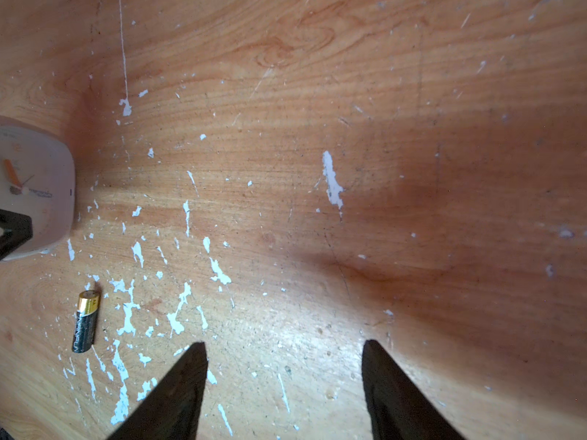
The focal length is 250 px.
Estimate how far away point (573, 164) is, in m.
0.093
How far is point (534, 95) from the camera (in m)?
0.097
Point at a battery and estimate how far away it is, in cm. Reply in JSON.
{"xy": [88, 298], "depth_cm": 21.0}
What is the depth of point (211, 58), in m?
0.162
